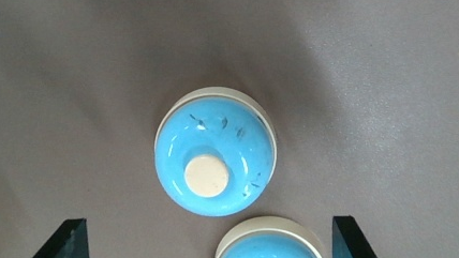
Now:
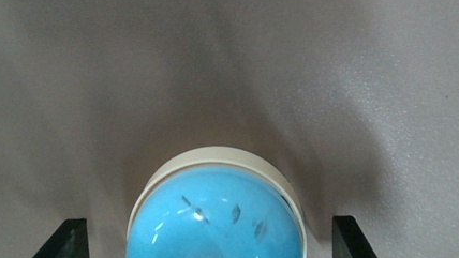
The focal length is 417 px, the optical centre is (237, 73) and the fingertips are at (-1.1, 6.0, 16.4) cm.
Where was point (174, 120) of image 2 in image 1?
[185, 69]
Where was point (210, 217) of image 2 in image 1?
[208, 126]
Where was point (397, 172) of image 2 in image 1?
[341, 99]
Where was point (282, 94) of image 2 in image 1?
[262, 49]
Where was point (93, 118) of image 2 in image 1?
[131, 69]
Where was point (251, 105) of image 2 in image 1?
[238, 57]
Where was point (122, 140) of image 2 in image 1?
[150, 84]
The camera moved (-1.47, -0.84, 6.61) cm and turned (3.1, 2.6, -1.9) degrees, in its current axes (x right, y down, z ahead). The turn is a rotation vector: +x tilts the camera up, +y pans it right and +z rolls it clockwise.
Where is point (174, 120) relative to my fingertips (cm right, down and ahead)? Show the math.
Same point in image 1: (185, 69)
Lens distortion: small
Without the rotation = (185, 69) rotated by (-3.1, -2.6, 1.9) degrees = (165, 90)
Shift in y = 90 - 120 = -30 px
Pixels from centre = 90 - 73 = 17 px
Depth = (focal length * move down - pixels from centre * move ahead) / shift = (417 * (-0.84) - 17 * 6.61) / (-30) = (-350.28 - 112.37) / (-30) = -462.65 / (-30) = 15.4 cm
Right of the camera = (x - centre x) * depth / focal length = (174 - 237) * 15.4 / 417 = -2.3 cm
Down from the camera = (y - centre y) * depth / focal length = (120 - 73) * 15.4 / 417 = 1.7 cm
From the fingertips = (right, down, depth) - fingertips = (-2.3, 1.7, 15.4) - (-1.1, 6.0, 16.4) = (-1.2, -4.3, -1.0) cm
Between the fingers? no
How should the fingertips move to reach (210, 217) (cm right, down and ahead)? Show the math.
Same point in image 1: (208, 126)
Lens distortion: small
Without the rotation = (208, 126) rotated by (-3.1, -2.6, 1.9) degrees = (186, 148)
Shift in y = 148 - 217 = -69 px
Pixels from centre = 148 - 73 = 75 px
Depth = (focal length * move down - pixels from centre * move ahead) / shift = (417 * (-0.84) - 75 * 6.61) / (-69) = (-350.28 - 495.75) / (-69) = -846.03 / (-69) = 12.3 cm
Right of the camera = (x - centre x) * depth / focal length = (210 - 237) * 12.3 / 417 = -0.8 cm
Down from the camera = (y - centre y) * depth / focal length = (217 - 73) * 12.3 / 417 = 4.2 cm
From the fingertips = (right, down, depth) - fingertips = (-0.8, 4.2, 12.3) - (-1.1, 6.0, 16.4) = (0.3, -1.8, -4.1) cm
Between the fingers? no
